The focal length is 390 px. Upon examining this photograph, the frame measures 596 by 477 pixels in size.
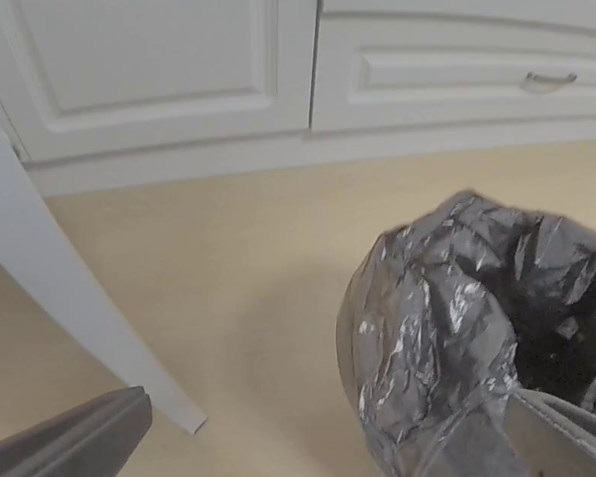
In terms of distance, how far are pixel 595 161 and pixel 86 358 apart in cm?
93.9

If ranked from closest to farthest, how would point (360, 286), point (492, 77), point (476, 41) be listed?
point (360, 286), point (476, 41), point (492, 77)

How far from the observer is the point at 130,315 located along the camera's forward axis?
18.36 inches

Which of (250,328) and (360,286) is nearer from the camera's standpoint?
(360,286)

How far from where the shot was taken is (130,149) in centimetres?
51.8

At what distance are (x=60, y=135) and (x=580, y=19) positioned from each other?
0.747m

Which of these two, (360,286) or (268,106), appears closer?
(360,286)

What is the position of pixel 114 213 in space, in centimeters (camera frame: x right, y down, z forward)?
(-27.1, -3.3, 55.4)

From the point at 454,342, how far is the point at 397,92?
1.380 feet

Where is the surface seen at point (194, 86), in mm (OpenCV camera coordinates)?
(-129, -184, 454)

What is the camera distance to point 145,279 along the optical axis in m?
0.495

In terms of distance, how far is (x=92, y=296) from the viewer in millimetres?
167

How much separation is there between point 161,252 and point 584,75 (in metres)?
0.734

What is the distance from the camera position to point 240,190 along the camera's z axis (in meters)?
0.587

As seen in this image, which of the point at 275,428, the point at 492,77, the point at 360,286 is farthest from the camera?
the point at 492,77

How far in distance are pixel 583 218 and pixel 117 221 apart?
29.68 inches

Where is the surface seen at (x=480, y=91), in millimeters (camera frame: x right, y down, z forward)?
(280, -224, 539)

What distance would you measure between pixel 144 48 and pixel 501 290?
433 millimetres

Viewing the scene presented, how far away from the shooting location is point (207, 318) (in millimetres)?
469

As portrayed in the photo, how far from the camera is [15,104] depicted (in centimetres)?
41.2

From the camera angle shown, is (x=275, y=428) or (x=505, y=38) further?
(x=505, y=38)

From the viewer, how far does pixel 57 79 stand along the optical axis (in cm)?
40.3

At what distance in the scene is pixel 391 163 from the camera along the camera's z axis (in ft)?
2.077
